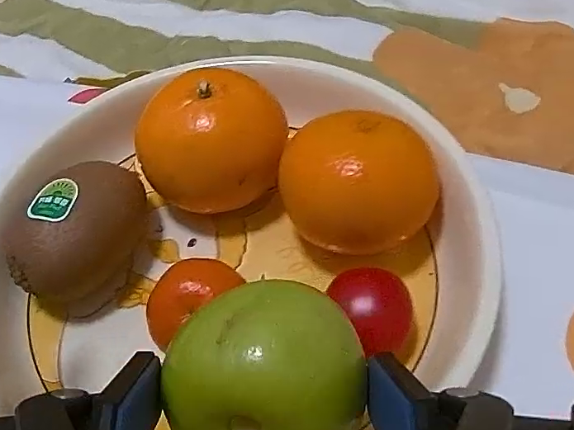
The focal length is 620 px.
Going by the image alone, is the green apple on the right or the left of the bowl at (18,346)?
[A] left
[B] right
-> [B]
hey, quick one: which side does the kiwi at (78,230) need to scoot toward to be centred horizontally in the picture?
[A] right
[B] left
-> [A]
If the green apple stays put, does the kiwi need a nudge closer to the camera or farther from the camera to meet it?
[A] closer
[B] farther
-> [A]
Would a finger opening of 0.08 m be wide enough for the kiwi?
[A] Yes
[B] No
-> [A]
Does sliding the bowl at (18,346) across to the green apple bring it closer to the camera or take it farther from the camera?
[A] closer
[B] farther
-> [A]
